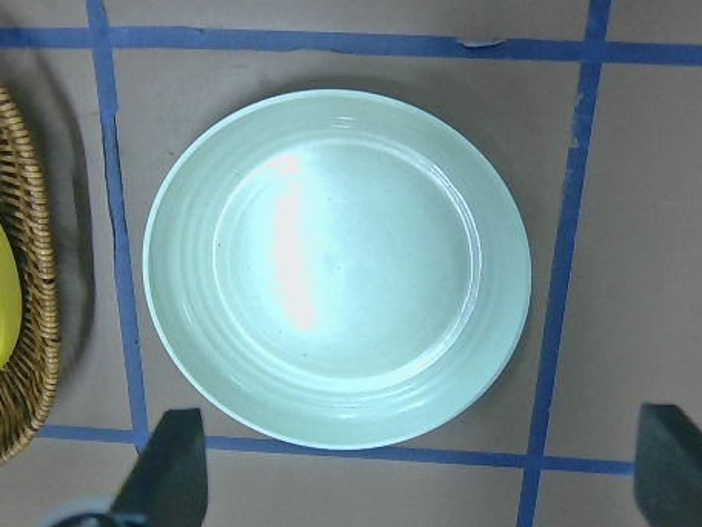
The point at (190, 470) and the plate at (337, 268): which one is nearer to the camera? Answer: The point at (190, 470).
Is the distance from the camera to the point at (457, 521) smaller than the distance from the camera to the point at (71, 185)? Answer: No.
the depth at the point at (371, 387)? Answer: 15.9 inches.
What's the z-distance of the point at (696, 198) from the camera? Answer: 14.1 inches.
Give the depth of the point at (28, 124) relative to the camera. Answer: 14.7 inches.
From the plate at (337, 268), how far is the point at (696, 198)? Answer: 7.3 inches.
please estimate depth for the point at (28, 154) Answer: 13.3 inches.
